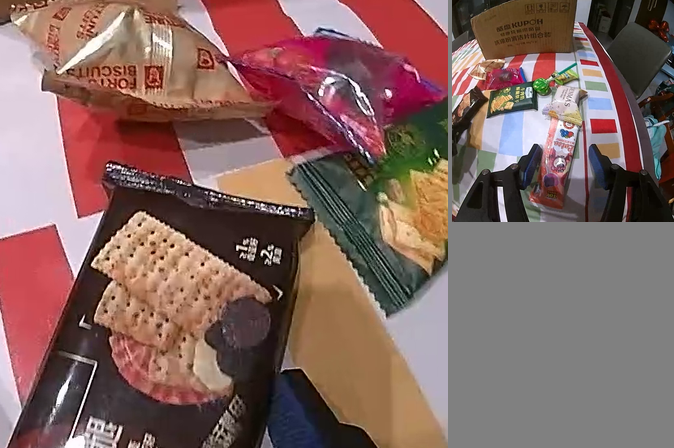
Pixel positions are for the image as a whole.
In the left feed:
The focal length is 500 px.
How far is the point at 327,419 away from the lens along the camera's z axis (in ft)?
0.314

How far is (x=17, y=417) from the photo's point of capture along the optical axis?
11.2 cm

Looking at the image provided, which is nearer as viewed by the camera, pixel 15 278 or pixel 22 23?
pixel 15 278

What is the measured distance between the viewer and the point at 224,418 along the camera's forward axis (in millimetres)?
105

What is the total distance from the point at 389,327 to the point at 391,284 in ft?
0.039

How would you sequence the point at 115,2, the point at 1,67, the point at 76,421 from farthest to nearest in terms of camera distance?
the point at 1,67
the point at 115,2
the point at 76,421

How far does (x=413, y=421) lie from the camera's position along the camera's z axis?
0.122 meters

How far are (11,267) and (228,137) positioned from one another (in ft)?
0.265

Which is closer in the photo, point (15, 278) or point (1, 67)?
point (15, 278)

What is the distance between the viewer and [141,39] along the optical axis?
0.437 ft

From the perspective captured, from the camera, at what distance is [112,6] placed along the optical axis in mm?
138

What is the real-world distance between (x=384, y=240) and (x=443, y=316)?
0.097 feet

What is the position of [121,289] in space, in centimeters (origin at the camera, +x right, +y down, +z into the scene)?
(-2.4, 1.6, 11.7)

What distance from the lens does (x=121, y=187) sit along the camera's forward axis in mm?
137

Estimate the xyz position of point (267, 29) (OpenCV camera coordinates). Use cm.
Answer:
(2.1, -8.0, 19.6)

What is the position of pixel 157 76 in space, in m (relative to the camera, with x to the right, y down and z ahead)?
(-0.018, -0.042, 0.137)

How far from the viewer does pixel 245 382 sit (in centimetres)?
10.9

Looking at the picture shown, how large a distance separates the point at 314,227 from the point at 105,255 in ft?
0.209

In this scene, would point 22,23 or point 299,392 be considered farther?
point 22,23

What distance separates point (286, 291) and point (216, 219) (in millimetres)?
27

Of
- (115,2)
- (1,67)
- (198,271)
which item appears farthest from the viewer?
(1,67)

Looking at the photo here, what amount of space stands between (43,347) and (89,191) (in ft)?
0.167

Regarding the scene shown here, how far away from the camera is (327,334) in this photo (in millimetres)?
133
